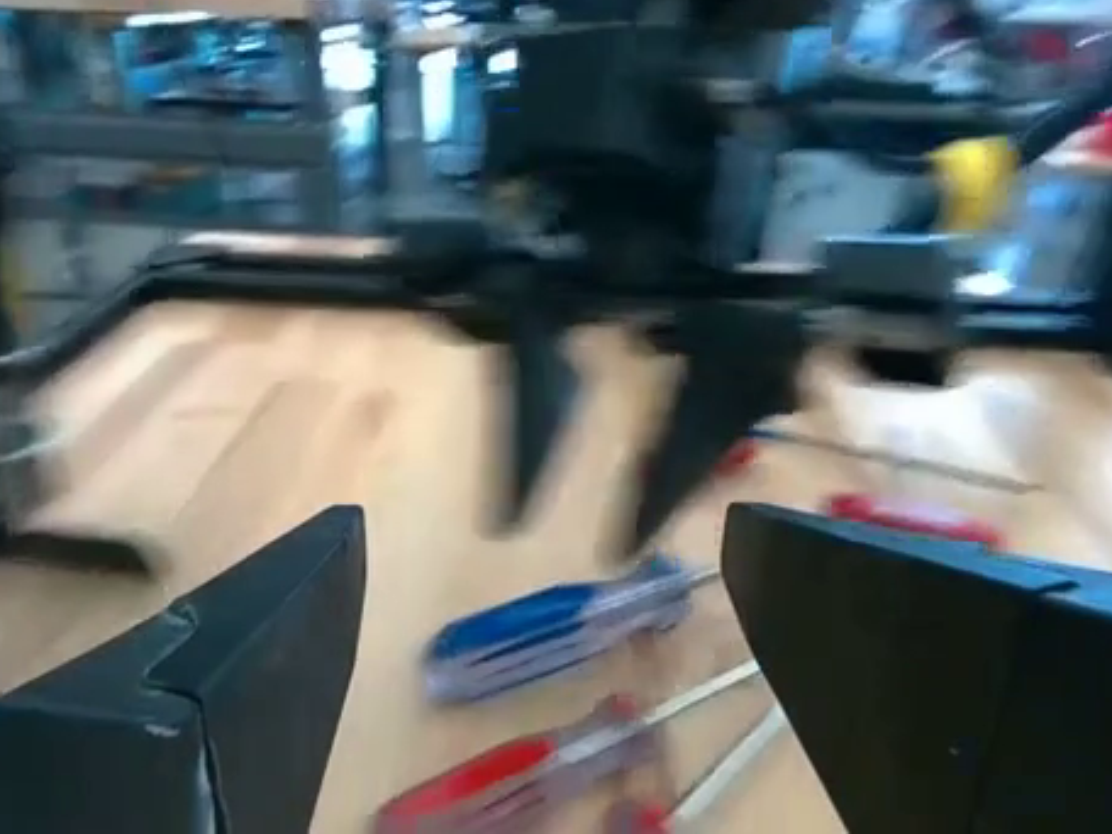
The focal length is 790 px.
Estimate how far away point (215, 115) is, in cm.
214.4
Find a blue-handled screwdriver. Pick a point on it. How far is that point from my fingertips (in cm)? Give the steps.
Where the fingertips would meet: at (560, 541), depth ≈ 11.0 cm
Blue-handled screwdriver: at (569, 627), depth ≈ 29.1 cm
Forward = object depth − fingertip depth = 29.1 − 11.0 = 18.1 cm
Right of the fingertips ≈ 2.0 cm
Down from the fingertips ≈ 6.4 cm
Total distance = √(forward² + right² + down²) = √(18.1² + 2.0² + 6.4²) = 19.3 cm
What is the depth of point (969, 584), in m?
0.07
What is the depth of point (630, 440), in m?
0.45
